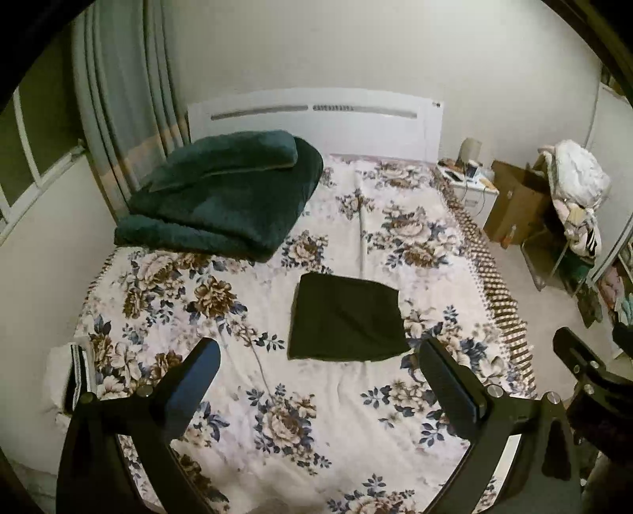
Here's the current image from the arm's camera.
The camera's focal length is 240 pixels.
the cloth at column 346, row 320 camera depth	674 millimetres
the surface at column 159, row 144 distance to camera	1191 millimetres
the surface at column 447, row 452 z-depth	418 millimetres
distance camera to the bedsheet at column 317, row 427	495 millimetres
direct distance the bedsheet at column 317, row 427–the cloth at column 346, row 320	307 millimetres
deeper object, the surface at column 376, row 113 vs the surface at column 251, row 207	the surface at column 376, row 113
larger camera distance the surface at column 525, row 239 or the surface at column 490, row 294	the surface at column 525, row 239
